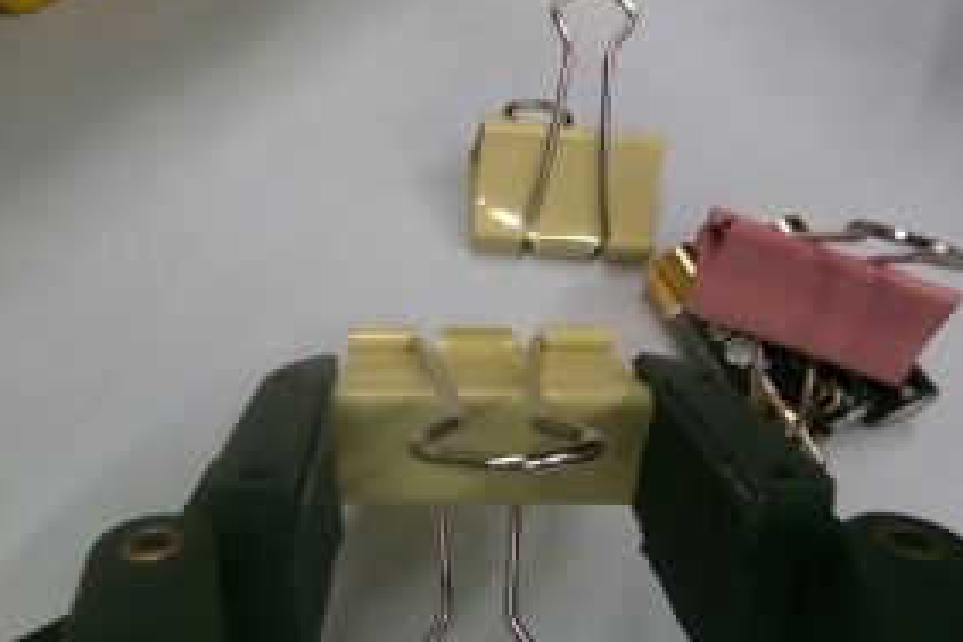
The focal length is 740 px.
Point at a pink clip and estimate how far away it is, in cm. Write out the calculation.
Position in the image: (787, 291)
Opposite edges: (698, 260), (928, 338)
Size in pixels = √((928 − 698)² + (338 − 260)²) = 243 px
Actual size ≈ 4.2 cm
Distance from the camera = focal length × actual size / size in pixels = 740 × 4.2 / 243 = 12.8 cm
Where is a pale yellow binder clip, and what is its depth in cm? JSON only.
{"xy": [479, 421], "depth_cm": 9.3}
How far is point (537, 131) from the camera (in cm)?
16.1
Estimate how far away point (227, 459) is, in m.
0.076
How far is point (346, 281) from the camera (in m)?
0.157
